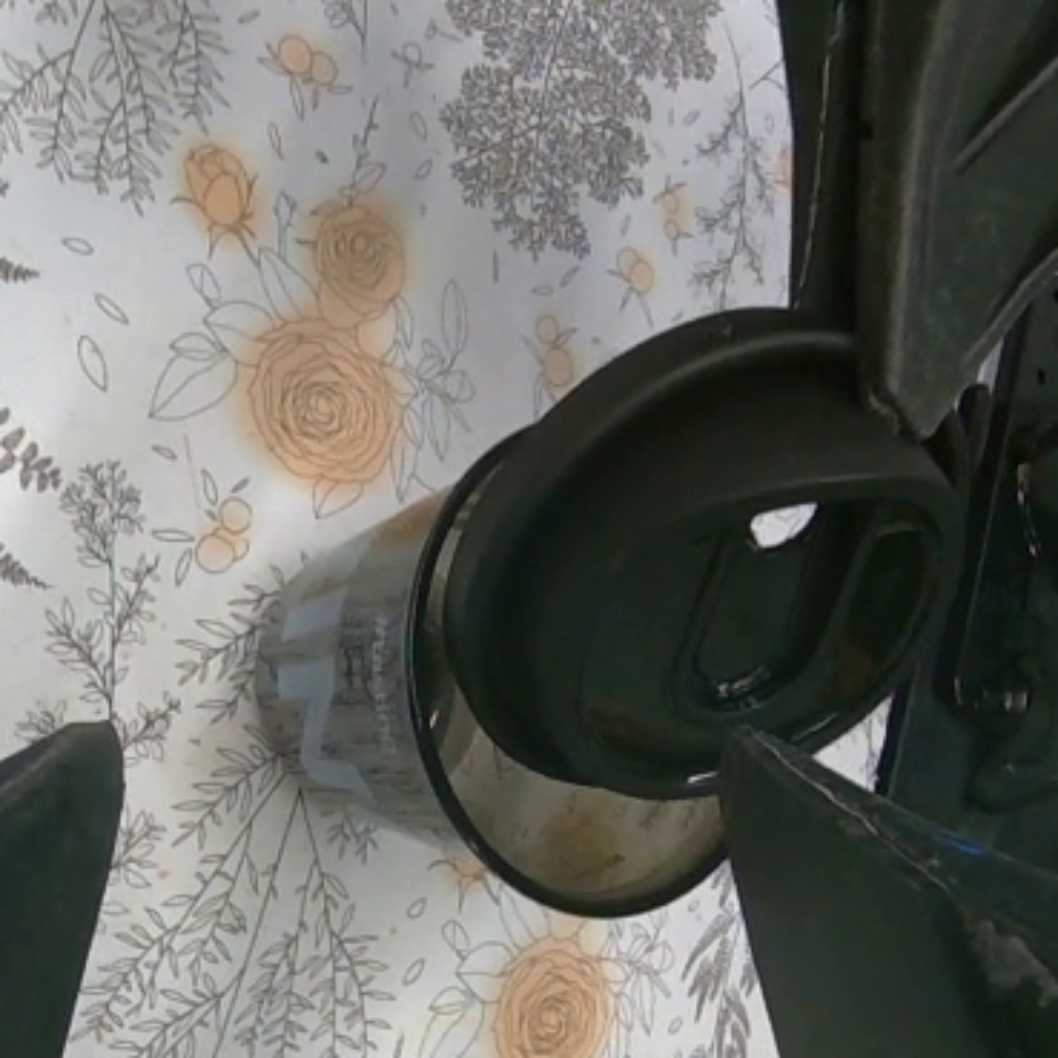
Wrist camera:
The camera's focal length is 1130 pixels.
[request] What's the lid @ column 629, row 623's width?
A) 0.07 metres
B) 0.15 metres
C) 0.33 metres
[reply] A) 0.07 metres
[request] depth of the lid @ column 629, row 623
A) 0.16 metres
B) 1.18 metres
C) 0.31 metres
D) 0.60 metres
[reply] A) 0.16 metres
